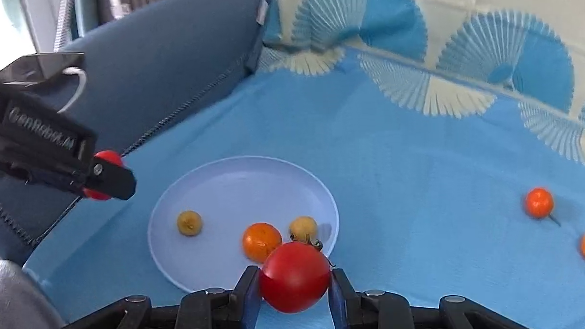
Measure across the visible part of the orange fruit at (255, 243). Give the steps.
Physical size ≈ 3.7 cm
Edge pixels: (245, 255), (273, 226)
Size in pixels = sqrt((273 - 245)^2 + (255 - 226)^2) = 40 px
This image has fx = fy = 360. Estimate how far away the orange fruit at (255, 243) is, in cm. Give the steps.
Distance = focal length * physical size / size in pixels = 360 * 3.7 / 40 = 33.3 cm
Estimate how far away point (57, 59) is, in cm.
34.6
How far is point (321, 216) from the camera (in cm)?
36.9
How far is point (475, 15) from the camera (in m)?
0.503
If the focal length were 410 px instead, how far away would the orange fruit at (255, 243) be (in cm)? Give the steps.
Distance = focal length * physical size / size in pixels = 410 * 3.7 / 40 = 37.9 cm
